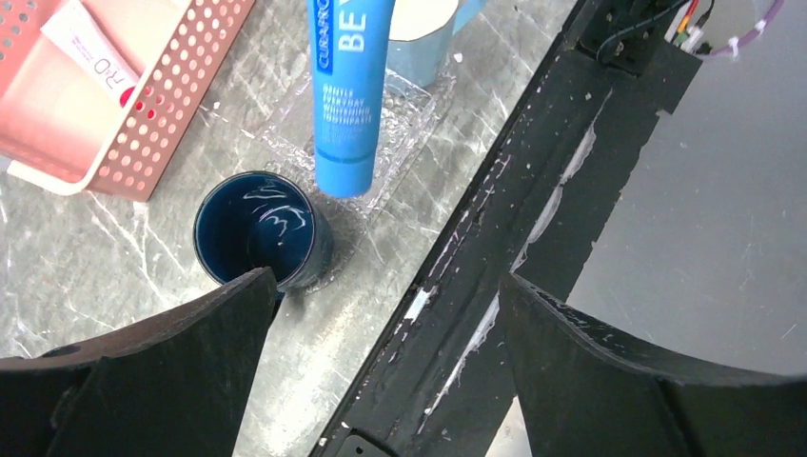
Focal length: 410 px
Q1. How much distance separates the camera from the glossy dark blue mug?
A1. 366 millimetres

Q2. Does the blue toothpaste tube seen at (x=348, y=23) lie closer than 60 millimetres to the tips of the claw?
A2. no

Q3. Say whether the arm needs to shift left or right to align with the glossy dark blue mug.
A3. left

